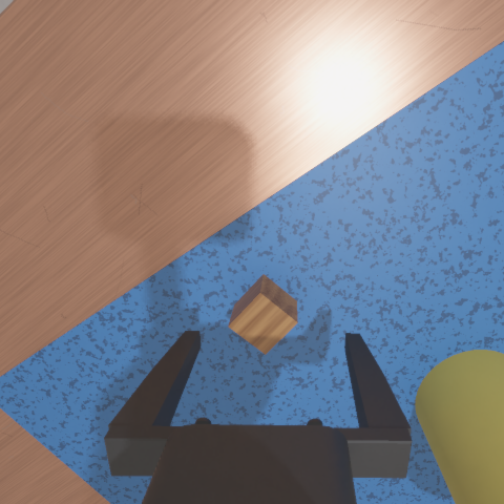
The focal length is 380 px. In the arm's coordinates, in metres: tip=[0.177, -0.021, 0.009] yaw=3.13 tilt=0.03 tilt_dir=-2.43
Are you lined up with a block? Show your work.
Block: pixel (264, 314)
Going straight down, the gripper lands at: (274, 315)
Error right in the image ~ -0.006 m
Error up in the image ~ 0.001 m
Image right, in the arm's axes = (cos(yaw), sin(yaw)) = (cos(3.13), sin(3.13)) = (-1.000, 0.012)
Image up, in the arm's axes = (-sin(yaw), cos(yaw)) = (-0.012, -1.000)
Move = error right * image right + error up * image up = -0.006 * (-1.000, 0.012) + 0.001 * (-0.012, -1.000) = (0.006, -0.001) m
Goal = tip + move = (0.177, -0.021) + (0.006, -0.001) = (0.183, -0.022) m
Length of the move = sqrt(0.006**2 + (-0.001)**2) = 0.006 m
Lined up (within 0.02 m)? 0.006 < 0.02, so yes
